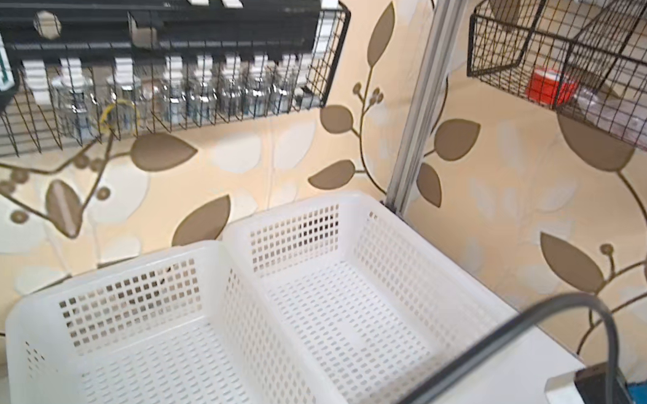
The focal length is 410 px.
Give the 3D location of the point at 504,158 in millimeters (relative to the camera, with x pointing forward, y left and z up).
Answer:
(707, -294, 62)

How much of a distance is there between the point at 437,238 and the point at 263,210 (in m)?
0.38

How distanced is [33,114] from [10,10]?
6.1 centimetres

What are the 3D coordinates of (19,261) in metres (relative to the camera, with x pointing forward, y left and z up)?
(0.449, 0.353, -0.065)

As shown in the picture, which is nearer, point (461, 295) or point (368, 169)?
point (461, 295)

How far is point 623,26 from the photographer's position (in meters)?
0.52

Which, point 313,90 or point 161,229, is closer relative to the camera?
point 313,90

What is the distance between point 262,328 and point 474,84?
0.51 metres

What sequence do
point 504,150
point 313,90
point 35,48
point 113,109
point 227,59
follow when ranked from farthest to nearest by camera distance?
point 504,150 → point 313,90 → point 227,59 → point 113,109 → point 35,48

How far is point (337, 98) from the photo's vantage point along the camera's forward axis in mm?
658

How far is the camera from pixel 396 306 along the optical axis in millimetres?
623

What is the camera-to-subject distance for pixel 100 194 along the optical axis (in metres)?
0.48

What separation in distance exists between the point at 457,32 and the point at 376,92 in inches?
6.17

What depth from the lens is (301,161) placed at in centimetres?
67.1

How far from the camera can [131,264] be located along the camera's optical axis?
0.49m

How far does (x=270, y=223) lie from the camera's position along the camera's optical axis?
0.60 m

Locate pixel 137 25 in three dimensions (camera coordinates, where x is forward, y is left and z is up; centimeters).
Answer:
(27.5, 12.3, 10.6)

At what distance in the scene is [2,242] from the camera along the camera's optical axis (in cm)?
42.9

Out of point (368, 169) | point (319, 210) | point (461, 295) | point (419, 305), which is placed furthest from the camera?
point (368, 169)

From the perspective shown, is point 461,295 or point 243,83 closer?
point 243,83

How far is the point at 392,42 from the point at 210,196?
36.0cm

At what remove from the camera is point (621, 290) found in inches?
24.06

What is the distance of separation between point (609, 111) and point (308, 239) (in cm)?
40.1
